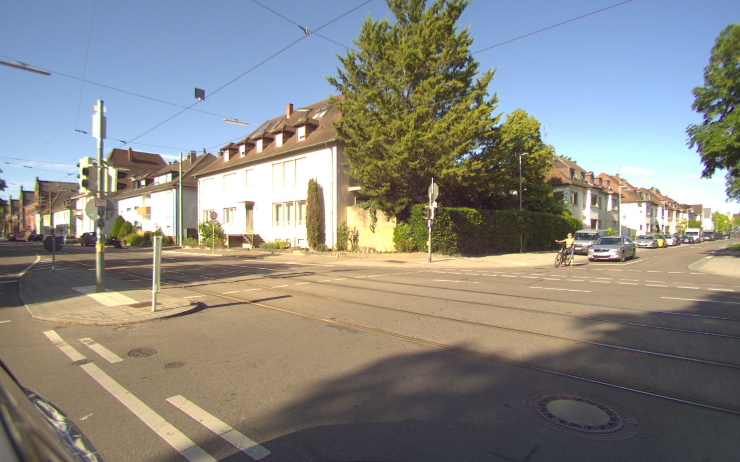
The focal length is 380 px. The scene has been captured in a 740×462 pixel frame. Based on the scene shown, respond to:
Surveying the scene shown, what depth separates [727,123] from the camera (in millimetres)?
19008

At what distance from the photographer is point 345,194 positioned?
2661cm

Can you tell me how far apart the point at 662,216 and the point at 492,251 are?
7533cm

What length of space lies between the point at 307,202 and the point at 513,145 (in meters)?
13.7

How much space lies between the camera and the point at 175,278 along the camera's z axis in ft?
42.6

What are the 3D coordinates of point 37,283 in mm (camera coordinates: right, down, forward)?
(-9615, 1541, 11307)

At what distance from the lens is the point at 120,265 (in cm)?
1876

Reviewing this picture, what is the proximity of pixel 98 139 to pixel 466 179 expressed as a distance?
18.9 meters

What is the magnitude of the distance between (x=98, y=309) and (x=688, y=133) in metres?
26.0

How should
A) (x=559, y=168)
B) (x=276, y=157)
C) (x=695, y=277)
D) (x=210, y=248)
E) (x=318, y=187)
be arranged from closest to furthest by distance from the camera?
(x=695, y=277), (x=318, y=187), (x=276, y=157), (x=210, y=248), (x=559, y=168)

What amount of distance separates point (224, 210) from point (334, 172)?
53.0 ft

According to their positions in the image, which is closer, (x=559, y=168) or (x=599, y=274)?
(x=599, y=274)

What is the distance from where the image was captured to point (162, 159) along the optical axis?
259ft

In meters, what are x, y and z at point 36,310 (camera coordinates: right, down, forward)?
(-6.43, 1.53, 7.53)

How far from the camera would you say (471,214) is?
2265 centimetres

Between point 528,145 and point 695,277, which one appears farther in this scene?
point 528,145

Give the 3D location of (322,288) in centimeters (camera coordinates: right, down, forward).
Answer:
(-111, 153, 1021)

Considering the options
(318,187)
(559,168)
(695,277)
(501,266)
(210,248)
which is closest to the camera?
(695,277)

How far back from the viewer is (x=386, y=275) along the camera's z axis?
14.0m

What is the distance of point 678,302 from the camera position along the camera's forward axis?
8.27m

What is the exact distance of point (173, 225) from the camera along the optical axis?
150 ft

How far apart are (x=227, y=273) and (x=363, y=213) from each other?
12496 millimetres

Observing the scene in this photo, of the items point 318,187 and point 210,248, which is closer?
point 318,187
